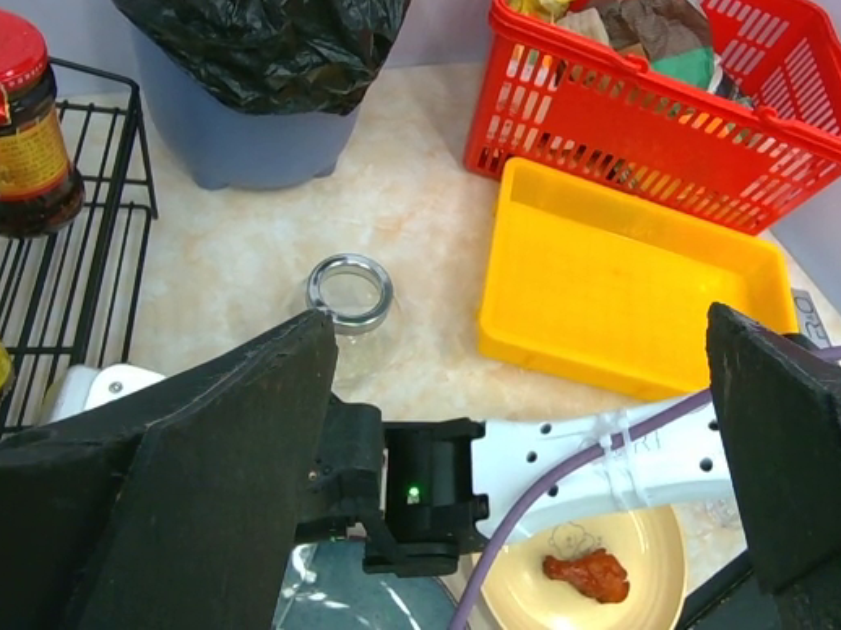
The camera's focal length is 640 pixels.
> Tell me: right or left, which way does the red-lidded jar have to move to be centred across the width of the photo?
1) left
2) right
2)
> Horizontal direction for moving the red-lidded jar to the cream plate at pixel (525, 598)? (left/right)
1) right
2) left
1)
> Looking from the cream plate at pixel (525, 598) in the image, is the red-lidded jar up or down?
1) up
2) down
1)
